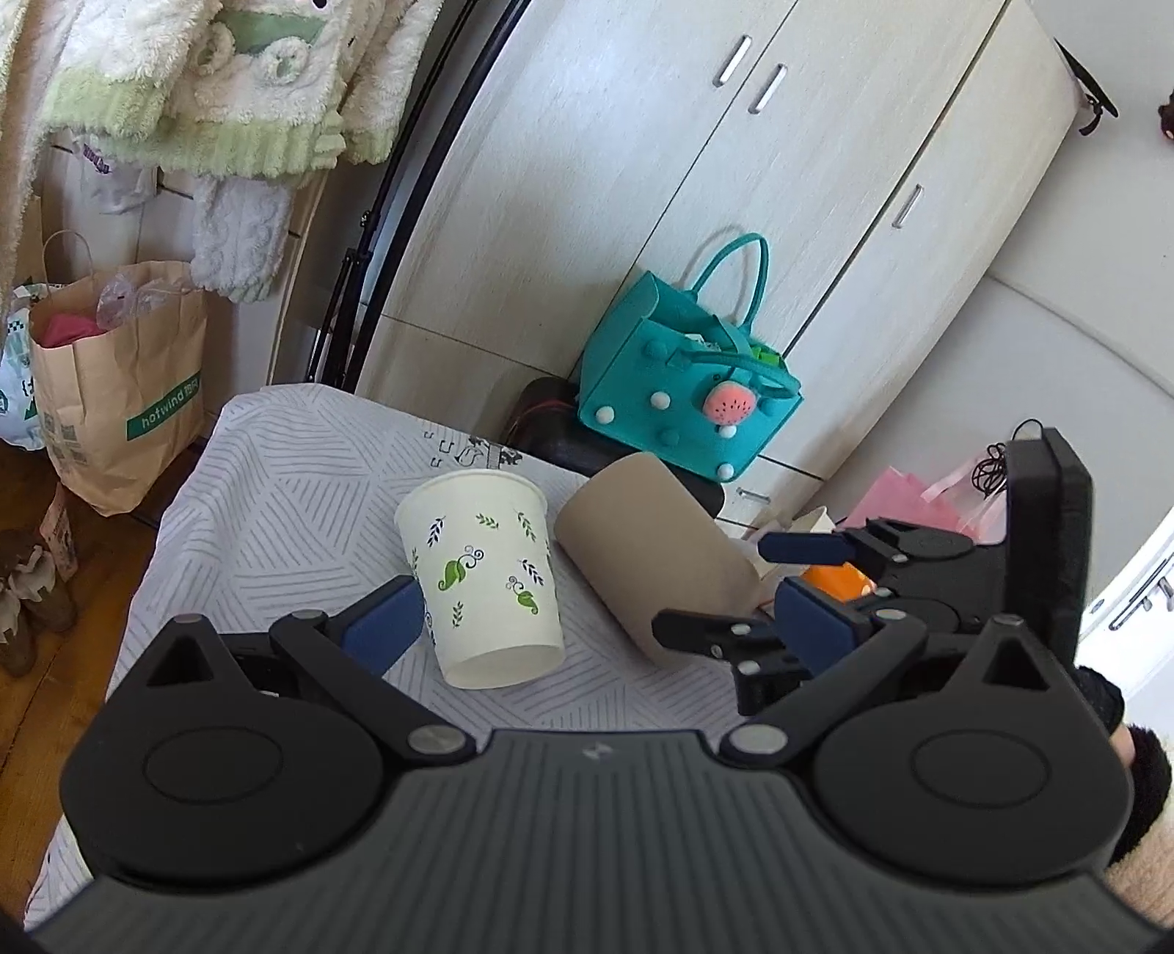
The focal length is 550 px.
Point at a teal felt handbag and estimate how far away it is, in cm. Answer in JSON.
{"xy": [679, 382], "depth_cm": 72.1}
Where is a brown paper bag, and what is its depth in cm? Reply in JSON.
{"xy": [124, 428], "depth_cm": 57.3}
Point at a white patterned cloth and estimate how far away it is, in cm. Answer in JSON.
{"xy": [283, 521], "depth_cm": 22.4}
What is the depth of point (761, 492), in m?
1.180
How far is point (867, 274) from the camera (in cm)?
87.4
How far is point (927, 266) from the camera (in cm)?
87.7
